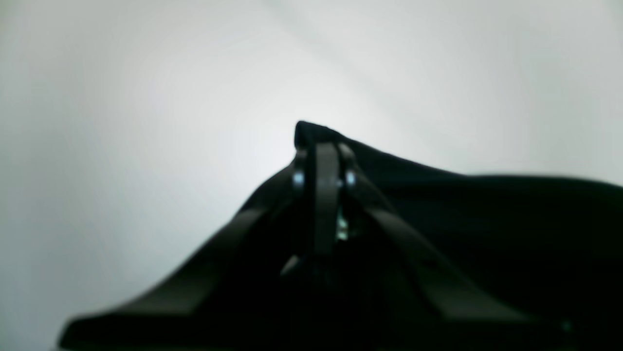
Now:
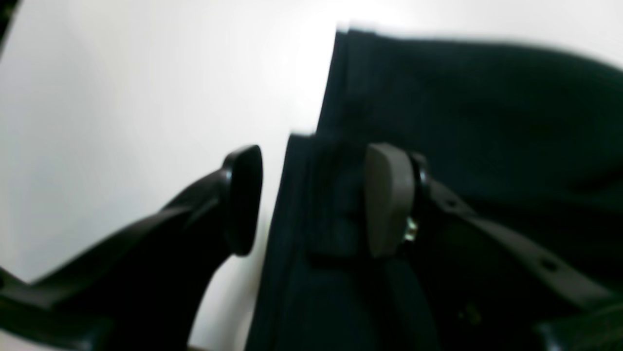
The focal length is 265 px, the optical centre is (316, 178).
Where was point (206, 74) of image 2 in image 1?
out of view
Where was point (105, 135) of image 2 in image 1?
out of view
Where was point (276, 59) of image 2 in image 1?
out of view
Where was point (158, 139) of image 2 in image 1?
out of view
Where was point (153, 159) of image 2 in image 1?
out of view
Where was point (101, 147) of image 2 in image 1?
out of view
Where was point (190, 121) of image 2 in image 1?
out of view
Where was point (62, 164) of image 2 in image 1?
out of view
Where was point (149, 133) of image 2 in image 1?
out of view
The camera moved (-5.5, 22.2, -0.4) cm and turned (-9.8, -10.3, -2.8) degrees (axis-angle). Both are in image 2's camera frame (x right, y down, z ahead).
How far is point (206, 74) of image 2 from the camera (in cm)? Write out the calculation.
Match in image 1: out of view, so can't triangulate
Depth by eye ≈ 18.7 cm
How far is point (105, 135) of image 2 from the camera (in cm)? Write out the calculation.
Match in image 1: out of view, so can't triangulate
Depth by eye ≈ 19.3 cm
